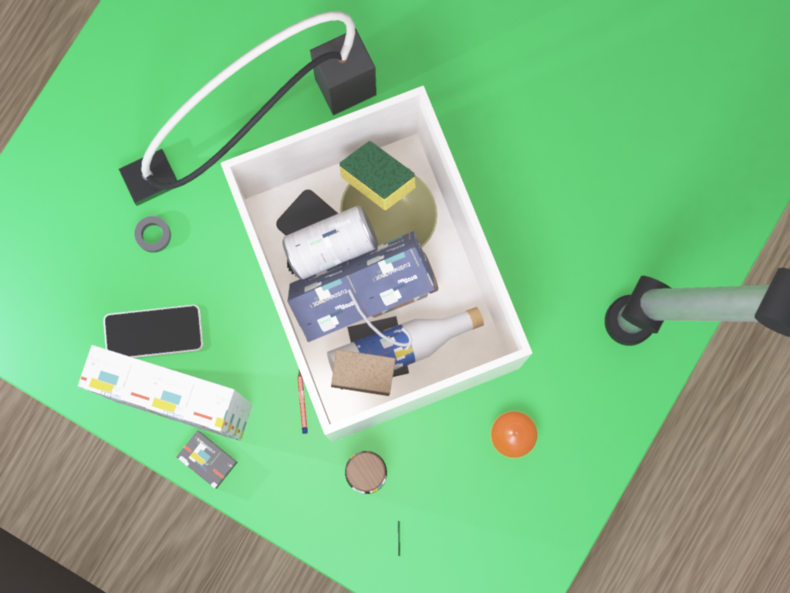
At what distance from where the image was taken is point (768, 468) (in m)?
2.867

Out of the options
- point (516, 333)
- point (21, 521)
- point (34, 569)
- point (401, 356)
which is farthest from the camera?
point (21, 521)

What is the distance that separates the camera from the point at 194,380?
199.9 centimetres

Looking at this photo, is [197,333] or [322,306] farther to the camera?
[197,333]

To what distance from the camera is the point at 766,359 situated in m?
2.896

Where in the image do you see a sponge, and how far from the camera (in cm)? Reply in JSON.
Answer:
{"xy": [377, 175], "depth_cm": 216.7}

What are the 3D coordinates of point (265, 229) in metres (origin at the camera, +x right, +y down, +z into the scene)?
(-0.197, -0.101, 2.306)

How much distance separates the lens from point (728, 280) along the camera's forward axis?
229.9 cm

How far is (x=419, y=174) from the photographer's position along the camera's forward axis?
2.319m

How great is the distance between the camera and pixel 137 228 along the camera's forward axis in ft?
7.513

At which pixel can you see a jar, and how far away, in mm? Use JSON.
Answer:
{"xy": [366, 472], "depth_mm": 2162}

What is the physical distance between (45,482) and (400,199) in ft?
3.379

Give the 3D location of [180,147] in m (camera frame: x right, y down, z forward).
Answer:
(-0.328, -0.228, 2.327)

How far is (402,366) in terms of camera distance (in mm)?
2221

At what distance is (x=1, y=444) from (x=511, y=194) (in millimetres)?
1155

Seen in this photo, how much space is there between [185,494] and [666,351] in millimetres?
1026

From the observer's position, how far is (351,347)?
2202mm

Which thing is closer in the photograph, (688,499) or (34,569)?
(34,569)

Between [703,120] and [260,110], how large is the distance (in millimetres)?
693
